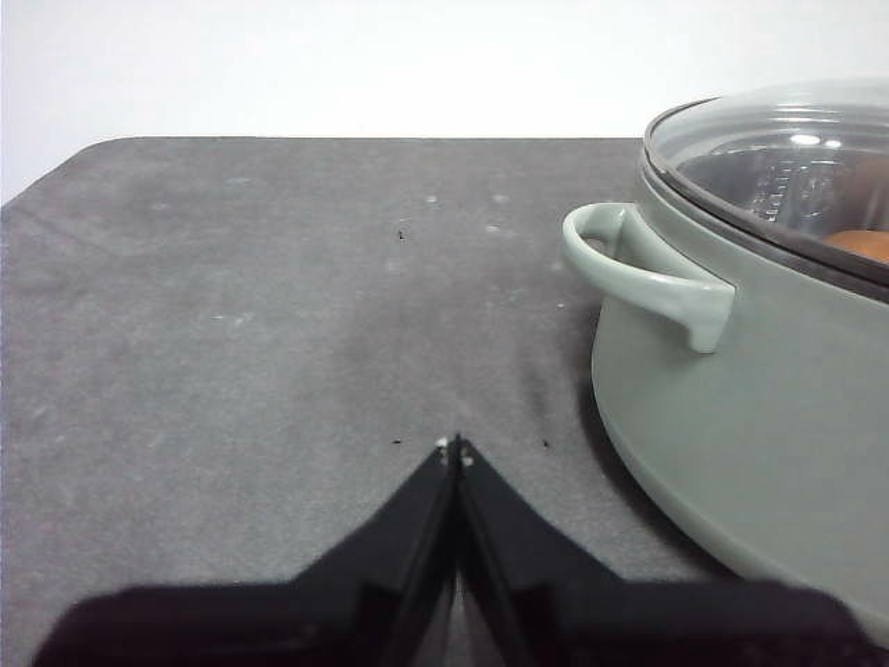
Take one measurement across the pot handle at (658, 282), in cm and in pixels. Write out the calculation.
True span: about 6.9 cm
Edges: (573, 211), (721, 334)
Span in pixels = sqrt((721 - 573)^2 + (334 - 211)^2) = 192 px
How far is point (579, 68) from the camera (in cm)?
71.4
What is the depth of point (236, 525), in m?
0.261
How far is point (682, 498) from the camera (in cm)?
23.3
